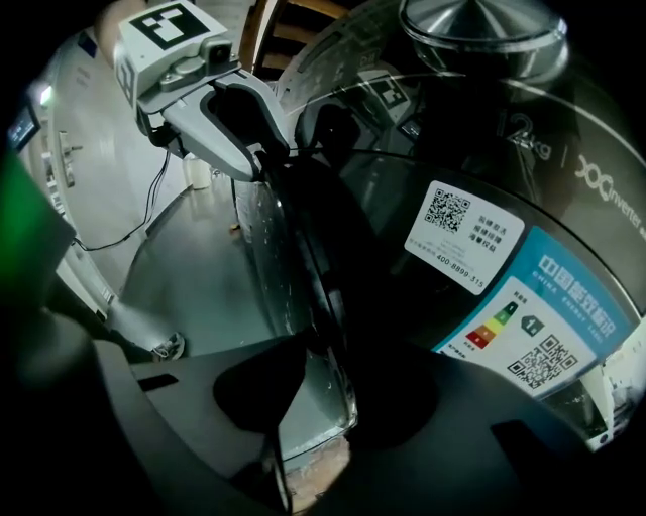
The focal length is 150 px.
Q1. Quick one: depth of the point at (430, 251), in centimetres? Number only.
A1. 6.2

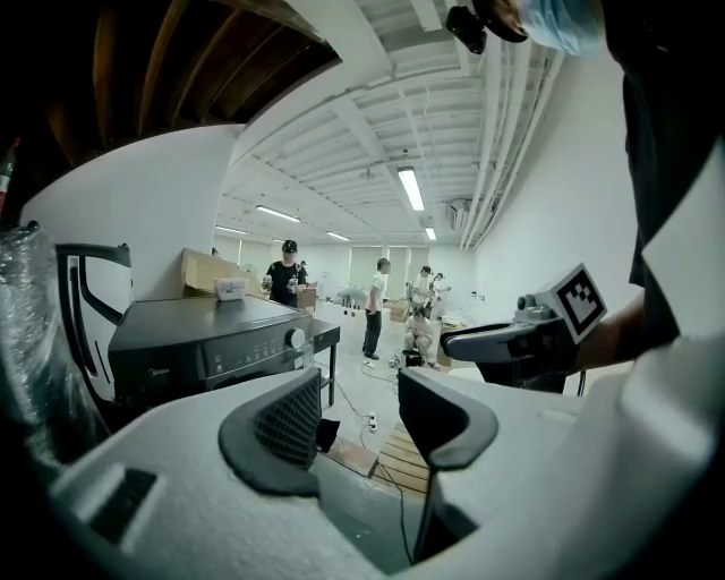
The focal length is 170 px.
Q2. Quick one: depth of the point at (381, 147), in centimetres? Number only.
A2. 181.0

